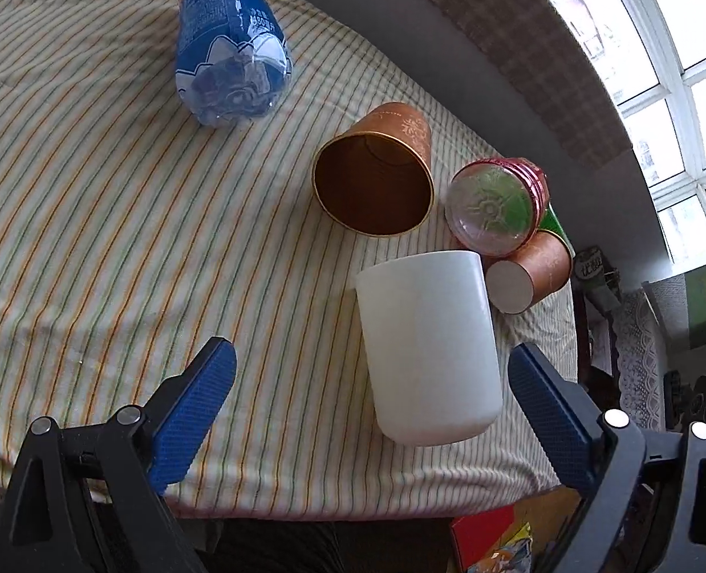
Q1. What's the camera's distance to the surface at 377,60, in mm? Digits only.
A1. 306

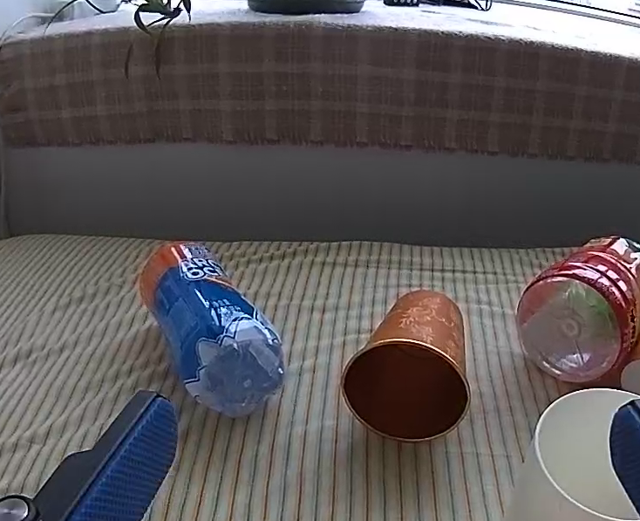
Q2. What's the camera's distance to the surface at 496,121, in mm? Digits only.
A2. 537

